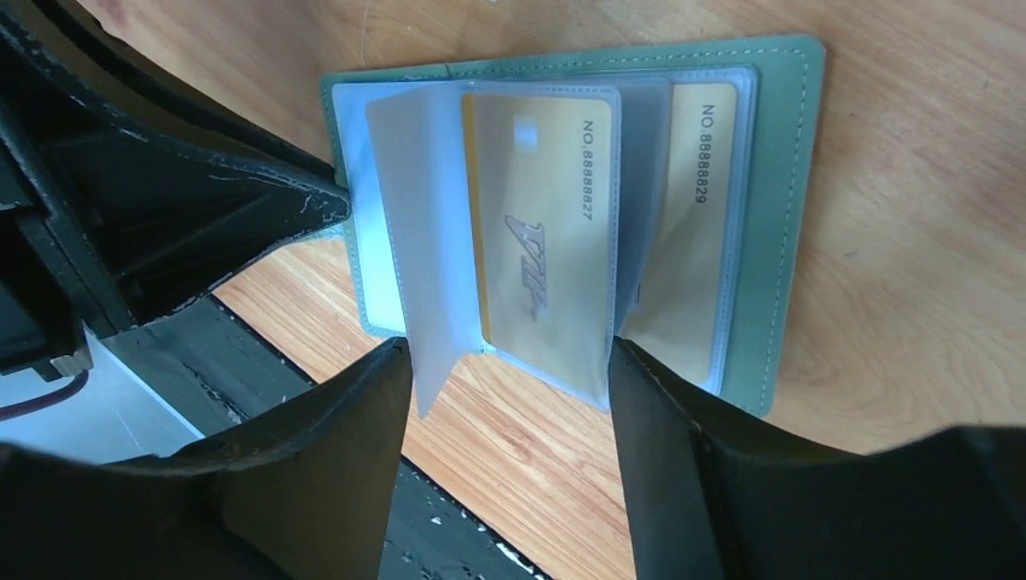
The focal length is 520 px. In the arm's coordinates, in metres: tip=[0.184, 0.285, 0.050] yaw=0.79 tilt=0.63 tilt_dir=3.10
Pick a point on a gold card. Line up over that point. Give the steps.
Gold card: pixel (540, 138)
Going straight down, the gripper lands at: (533, 319)
Error right in the picture ≈ 0.003 m
Error up in the picture ≈ 0.057 m
Picture right, in the arm's axes = (cos(yaw), sin(yaw)) = (cos(0.79), sin(0.79)) = (0.704, 0.710)
Picture up, in the arm's axes = (-sin(yaw), cos(yaw)) = (-0.710, 0.704)
Move = error right * picture right + error up * picture up = 0.003 * (0.704, 0.710) + 0.057 * (-0.710, 0.704) = (-0.038, 0.042) m
New position = tip + move = (0.184, 0.285) + (-0.038, 0.042) = (0.146, 0.327) m
Length of the move = sqrt((-0.038)^2 + 0.042^2) = 0.057 m
Lined up to begin with (within 0.02 m)? 0.057 >= 0.02, so no
